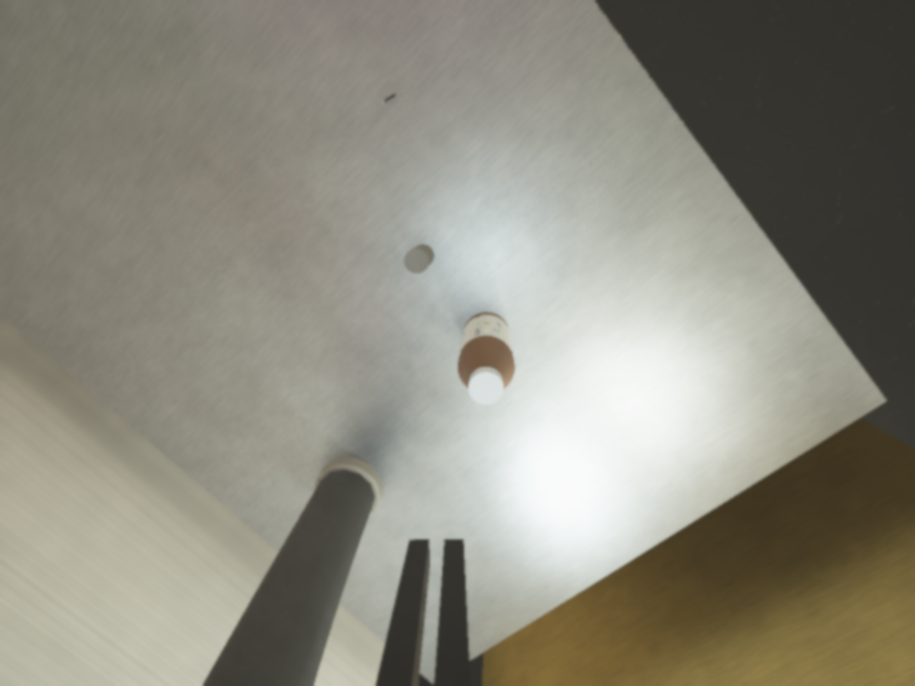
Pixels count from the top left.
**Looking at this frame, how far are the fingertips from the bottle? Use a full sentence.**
The straight-line distance between the gripper tips and the bottle is 26.2 cm.

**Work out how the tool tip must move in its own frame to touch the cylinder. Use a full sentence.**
The gripper-frame move from the fingertips to the cylinder is 3.9 cm left, 6.5 cm up and 34.8 cm forward.

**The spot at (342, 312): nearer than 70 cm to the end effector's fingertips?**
yes

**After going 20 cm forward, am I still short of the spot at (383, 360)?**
yes

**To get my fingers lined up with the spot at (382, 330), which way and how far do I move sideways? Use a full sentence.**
The off-center distance of the spot at (382, 330) from the gripper centerline is 9.2 cm left.

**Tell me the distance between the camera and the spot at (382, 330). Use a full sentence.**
The camera is separated from the spot at (382, 330) by 56.0 cm.

